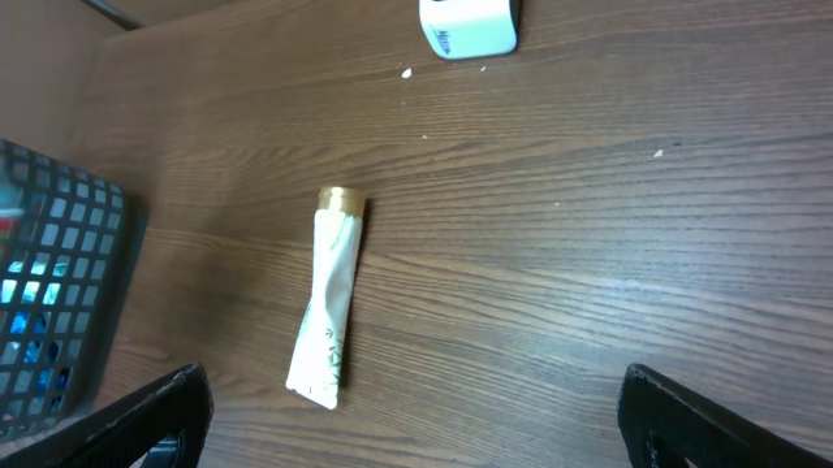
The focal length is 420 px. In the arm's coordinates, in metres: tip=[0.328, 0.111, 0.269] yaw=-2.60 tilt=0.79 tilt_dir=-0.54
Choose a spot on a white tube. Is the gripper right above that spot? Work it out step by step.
White tube: at (319, 345)
Where the gripper would land: (562, 353)
Offset right in the image ≈ -0.219 m
Offset up in the image ≈ 0.005 m
Image right, in the arm's axes = (cos(yaw), sin(yaw)) = (cos(-2.60), sin(-2.60)) = (-0.857, -0.516)
Image up, in the arm's axes = (-sin(yaw), cos(yaw)) = (0.516, -0.857)
Move = offset right × image right + offset up × image up = -0.219 × (-0.857, -0.516) + 0.005 × (0.516, -0.857) = (0.190, 0.109) m
New position = tip + move = (0.328, 0.111) + (0.190, 0.109) = (0.518, 0.220) m
Distance to move = √(0.190² + 0.109²) = 0.219 m
Lined up (within 0.02 m)? 0.219 ≥ 0.02, so no
